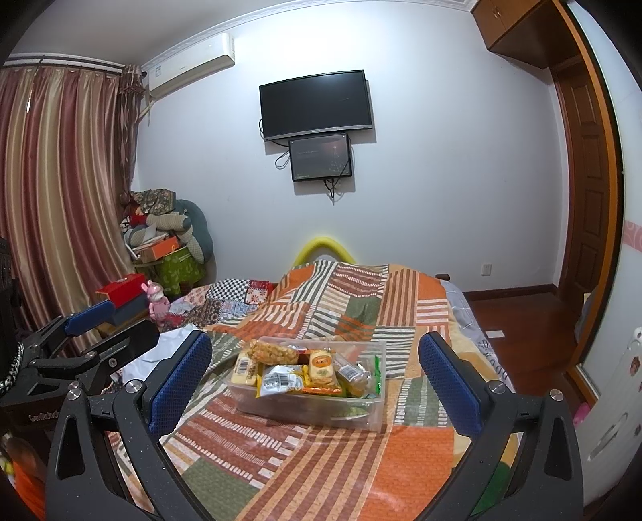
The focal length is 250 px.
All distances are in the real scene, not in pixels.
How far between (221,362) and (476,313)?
175.1cm

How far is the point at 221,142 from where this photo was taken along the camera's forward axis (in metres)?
1.638

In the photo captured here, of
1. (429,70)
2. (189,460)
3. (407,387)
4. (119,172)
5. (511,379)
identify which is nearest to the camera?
(189,460)

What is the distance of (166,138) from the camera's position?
168.9 cm

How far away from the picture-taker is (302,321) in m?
0.711

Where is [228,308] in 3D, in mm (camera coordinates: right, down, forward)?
(-415, 208, 1153)

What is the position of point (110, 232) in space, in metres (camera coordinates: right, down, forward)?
(-1.571, -0.259, 1.423)

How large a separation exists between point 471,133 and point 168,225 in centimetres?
232.3

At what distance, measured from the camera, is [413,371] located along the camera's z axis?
17.22 inches

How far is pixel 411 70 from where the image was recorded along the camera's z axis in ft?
4.006

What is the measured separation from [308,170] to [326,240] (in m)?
0.495

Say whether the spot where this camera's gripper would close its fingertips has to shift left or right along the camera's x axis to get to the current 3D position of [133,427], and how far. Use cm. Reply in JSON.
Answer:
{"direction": "left", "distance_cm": 5.6}

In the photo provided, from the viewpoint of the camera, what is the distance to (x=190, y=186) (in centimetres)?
179.5

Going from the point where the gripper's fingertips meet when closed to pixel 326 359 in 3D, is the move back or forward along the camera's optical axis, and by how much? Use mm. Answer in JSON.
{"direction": "forward", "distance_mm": 238}

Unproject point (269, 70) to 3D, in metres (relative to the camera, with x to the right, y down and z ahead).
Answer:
(-0.327, -1.439, 1.386)

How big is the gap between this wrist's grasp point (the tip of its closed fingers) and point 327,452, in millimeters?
277

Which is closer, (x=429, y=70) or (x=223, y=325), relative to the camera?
(x=223, y=325)

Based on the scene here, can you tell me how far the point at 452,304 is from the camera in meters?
0.703

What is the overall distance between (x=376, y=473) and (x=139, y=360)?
33.18 inches

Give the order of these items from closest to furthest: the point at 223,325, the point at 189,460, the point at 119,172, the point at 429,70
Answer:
the point at 189,460 → the point at 223,325 → the point at 429,70 → the point at 119,172

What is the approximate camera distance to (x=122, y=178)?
1.618 metres

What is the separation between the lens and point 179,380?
0.264ft

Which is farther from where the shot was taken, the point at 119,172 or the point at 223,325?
the point at 119,172

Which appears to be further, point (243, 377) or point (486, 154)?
point (486, 154)

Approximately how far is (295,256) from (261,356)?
150.5cm

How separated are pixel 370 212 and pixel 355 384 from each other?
143.6 cm

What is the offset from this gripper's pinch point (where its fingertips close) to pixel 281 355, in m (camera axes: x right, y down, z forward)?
(-0.052, 0.101, 0.234)
